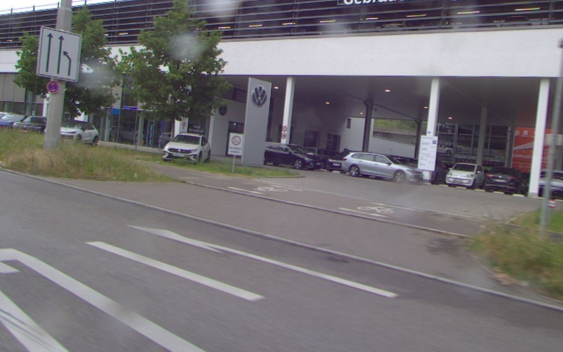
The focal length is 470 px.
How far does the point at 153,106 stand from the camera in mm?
27912

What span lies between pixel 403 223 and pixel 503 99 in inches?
980

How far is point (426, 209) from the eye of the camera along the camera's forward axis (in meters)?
14.6

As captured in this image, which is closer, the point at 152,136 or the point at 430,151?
the point at 430,151

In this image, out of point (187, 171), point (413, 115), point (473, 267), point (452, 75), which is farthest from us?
point (413, 115)

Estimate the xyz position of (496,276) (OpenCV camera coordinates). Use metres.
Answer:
(3.58, 1.60, 7.68)

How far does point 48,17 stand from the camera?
176 feet

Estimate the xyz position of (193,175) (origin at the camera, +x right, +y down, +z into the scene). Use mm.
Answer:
(-3317, -41, 18420)

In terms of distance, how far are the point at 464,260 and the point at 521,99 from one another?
26.9m

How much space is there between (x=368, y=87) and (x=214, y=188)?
21874 mm

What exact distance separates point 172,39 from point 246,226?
1853 cm

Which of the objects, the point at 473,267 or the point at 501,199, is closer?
the point at 473,267

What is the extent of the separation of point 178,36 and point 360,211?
60.7 feet

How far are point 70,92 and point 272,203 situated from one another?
2414 cm

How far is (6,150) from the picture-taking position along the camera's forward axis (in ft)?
57.8

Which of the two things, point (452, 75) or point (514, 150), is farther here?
point (514, 150)

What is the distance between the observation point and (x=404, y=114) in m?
50.0

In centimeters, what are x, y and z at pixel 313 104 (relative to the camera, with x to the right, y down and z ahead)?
(345, -740, 5050)

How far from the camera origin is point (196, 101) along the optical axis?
89.6 ft

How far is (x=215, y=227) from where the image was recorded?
9.90m

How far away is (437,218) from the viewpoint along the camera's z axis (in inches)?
501

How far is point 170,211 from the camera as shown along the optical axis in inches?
432

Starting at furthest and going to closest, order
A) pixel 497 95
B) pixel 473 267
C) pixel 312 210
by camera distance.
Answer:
pixel 497 95 → pixel 312 210 → pixel 473 267
